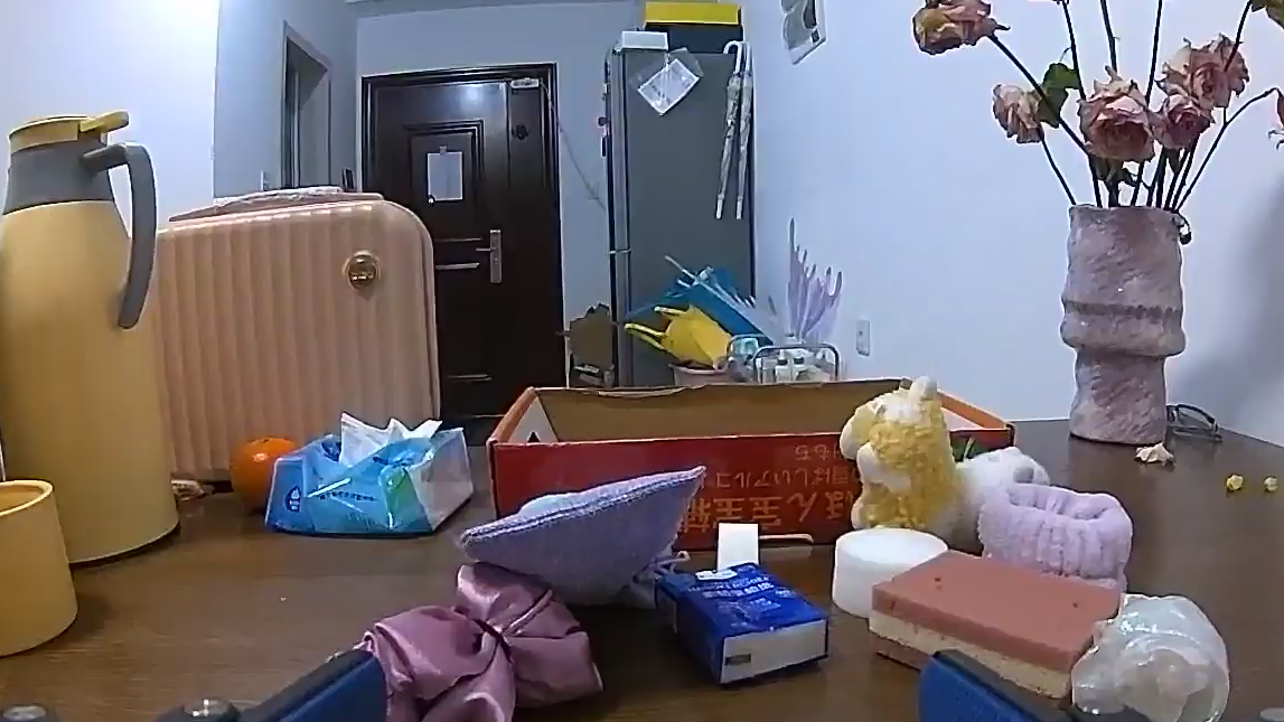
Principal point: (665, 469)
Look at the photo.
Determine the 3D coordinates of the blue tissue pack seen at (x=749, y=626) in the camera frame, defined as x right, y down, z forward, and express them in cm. (3.9, 7.3, 34.3)
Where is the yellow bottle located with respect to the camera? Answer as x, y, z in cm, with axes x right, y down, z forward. (-38.9, -8.1, 44.8)
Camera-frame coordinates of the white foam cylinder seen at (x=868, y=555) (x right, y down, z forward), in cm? (10.6, 5.2, 40.7)
